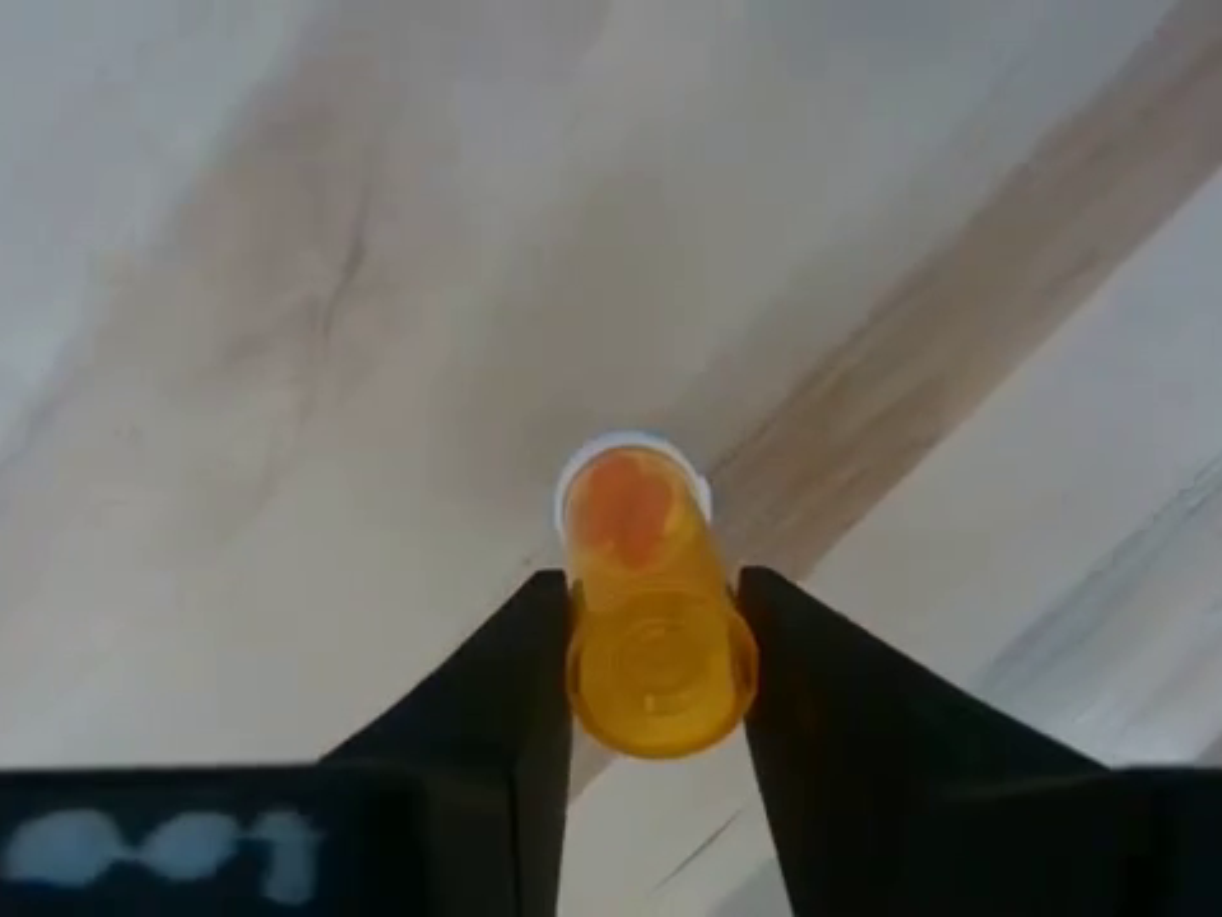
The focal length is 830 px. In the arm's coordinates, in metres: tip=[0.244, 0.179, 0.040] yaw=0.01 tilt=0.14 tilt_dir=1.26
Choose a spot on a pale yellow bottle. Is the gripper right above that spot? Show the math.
Pale yellow bottle: pixel (665, 653)
Going straight down, the gripper lands at: (665, 612)
Error right in the image ~ -0.003 m
Error up in the image ~ 0.003 m
Image right, in the arm's axes = (cos(yaw), sin(yaw)) = (cos(0.01), sin(0.01)) = (1.000, 0.010)
Image up, in the arm's axes = (-sin(yaw), cos(yaw)) = (-0.010, 1.000)
Move = error right * image right + error up * image up = -0.003 * (1.000, 0.010) + 0.003 * (-0.010, 1.000) = (-0.003, 0.003) m
Goal = tip + move = (0.244, 0.179) + (-0.003, 0.003) = (0.241, 0.182) m
Length of the move = sqrt((-0.003)**2 + 0.003**2) = 0.004 m
Lined up (within 0.02 m)? 0.004 < 0.02, so yes
